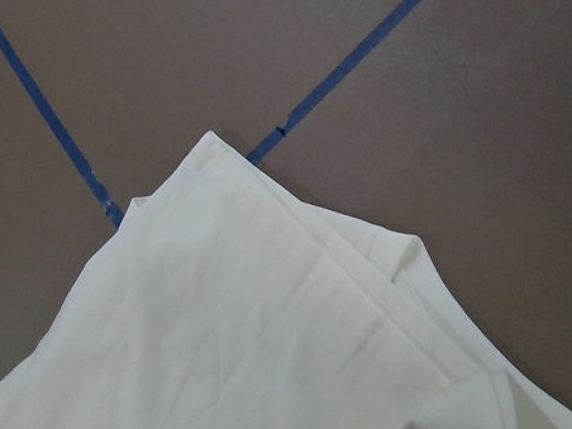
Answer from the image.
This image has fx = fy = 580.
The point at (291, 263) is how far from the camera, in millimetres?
Approximately 356 millimetres.

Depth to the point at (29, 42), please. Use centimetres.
Estimated at 52.3 centimetres.

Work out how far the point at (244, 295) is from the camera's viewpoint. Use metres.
Maybe 0.364 metres.

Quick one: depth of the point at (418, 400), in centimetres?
30.4 centimetres from the camera.

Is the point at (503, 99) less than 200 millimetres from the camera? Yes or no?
No.

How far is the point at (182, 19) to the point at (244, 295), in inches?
About 8.9 inches.

